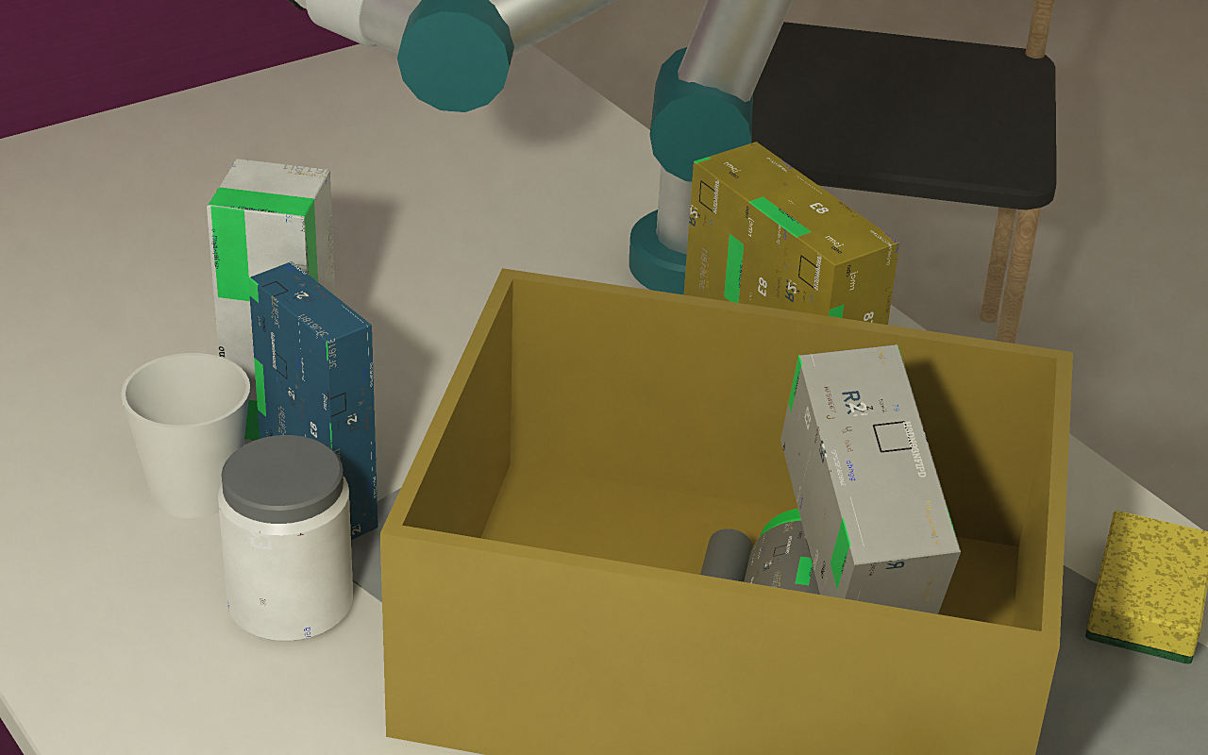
Operator: For this photo, is the spot at pixel (636, 111) or the sponge at pixel (1150, 588) closer to the camera?
Robot: sponge at pixel (1150, 588)
Operator: How far from the camera would you say the spot at pixel (769, 276) is? Give it in m. No need to be exact. Digits only.
Robot: 1.5
Operator: Is the jar at pixel (286, 537) nearer to the camera than the spot at pixel (661, 195), or the other way round?
Robot: jar at pixel (286, 537)
Operator: Which of these two is further from the camera: the spot at pixel (482, 510), the spot at pixel (811, 696)?
Robot: spot at pixel (482, 510)
Operator: What's the camera depth reading for the box at pixel (316, 377)? Give it in m. No need to be exact. Digits only.
Robot: 1.4
Operator: For this image, determine the depth of the spot at pixel (801, 726). Give it in m. No need to be exact. Digits only.
Robot: 1.3
Operator: The sponge at pixel (1150, 588) to the box at pixel (316, 377), how far? Give it in m. No need to be exact. Digits only.
Robot: 0.6
Operator: How far is the spot at pixel (187, 712) from where the picture was taken? Give it in m. No need to be exact. Digits only.
Robot: 1.4
